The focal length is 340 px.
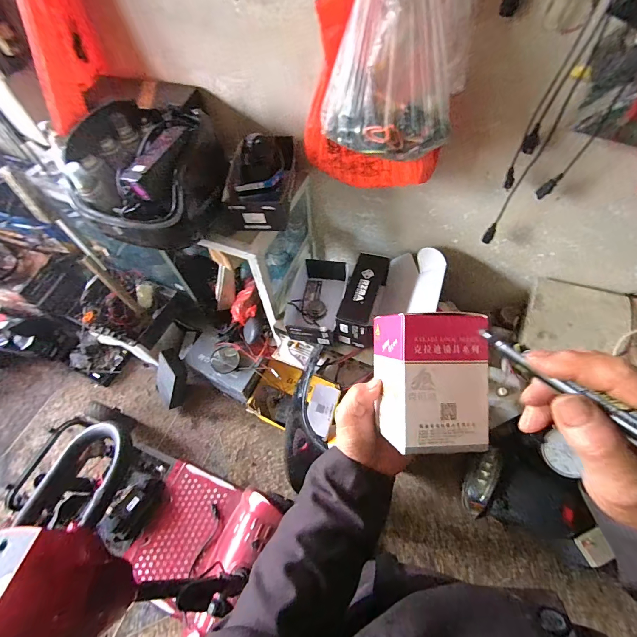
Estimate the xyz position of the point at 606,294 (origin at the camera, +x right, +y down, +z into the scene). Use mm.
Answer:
(795, -66, 933)

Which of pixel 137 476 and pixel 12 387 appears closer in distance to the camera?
pixel 137 476

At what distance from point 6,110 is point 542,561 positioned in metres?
2.283

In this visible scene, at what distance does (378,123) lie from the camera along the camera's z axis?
1.962ft

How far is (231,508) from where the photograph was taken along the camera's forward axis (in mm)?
1160

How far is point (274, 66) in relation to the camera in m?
0.792

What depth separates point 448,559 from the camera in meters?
1.189

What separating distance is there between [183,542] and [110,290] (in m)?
0.925

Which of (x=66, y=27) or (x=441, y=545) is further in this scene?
(x=441, y=545)

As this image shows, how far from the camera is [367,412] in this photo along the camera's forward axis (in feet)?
1.182

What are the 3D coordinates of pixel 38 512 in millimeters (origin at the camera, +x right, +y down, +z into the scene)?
(-477, 330, 576)

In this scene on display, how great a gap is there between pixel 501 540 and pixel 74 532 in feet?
4.296

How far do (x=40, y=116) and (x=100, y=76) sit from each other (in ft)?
1.123

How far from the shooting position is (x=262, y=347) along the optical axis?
1.340 meters

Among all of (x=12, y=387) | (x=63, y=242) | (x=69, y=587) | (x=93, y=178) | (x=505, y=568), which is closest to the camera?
(x=69, y=587)

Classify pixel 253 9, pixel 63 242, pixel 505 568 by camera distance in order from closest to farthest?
pixel 253 9 < pixel 505 568 < pixel 63 242

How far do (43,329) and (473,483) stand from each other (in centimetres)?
193.4

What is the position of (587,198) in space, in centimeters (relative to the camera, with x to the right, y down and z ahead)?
(61.6, -27.5, 77.6)

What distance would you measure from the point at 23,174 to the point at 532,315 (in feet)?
4.951

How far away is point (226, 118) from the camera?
3.076ft

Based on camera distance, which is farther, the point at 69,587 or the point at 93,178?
the point at 93,178

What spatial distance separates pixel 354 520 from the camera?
330 millimetres

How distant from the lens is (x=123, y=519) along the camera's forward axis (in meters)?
1.075
